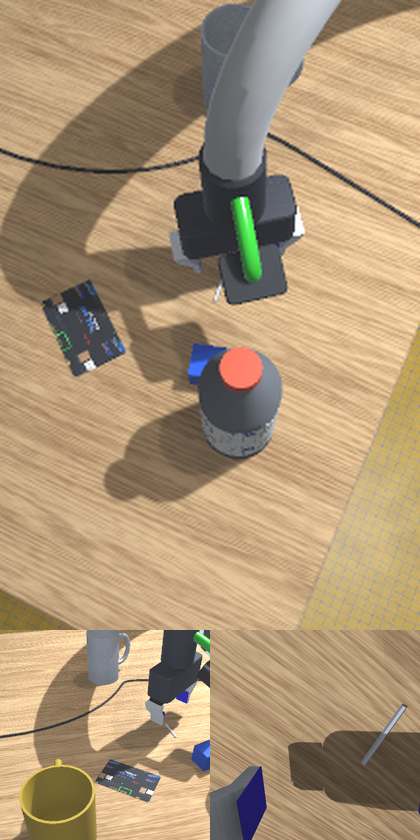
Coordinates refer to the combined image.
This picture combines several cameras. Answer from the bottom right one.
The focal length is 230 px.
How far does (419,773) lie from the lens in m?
0.126

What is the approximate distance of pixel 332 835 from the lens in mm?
153

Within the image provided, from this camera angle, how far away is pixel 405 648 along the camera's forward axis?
10.4cm

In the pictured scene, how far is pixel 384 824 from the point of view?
5.65 inches

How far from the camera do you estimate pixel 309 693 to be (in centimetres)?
11.9

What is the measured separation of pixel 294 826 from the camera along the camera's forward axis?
15.5cm

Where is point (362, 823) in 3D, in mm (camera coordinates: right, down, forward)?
(30, 56, 146)

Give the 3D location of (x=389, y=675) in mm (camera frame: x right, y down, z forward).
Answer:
(36, -28, 109)

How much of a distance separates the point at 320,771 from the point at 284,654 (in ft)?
0.217

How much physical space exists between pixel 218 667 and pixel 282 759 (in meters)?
0.058

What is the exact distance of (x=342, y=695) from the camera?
4.59 inches

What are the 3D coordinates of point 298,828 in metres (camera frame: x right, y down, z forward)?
(-0.011, 0.061, 0.155)

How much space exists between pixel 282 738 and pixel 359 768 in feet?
0.152

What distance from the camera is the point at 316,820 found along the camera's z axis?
15.0cm

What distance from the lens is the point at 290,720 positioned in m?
0.126
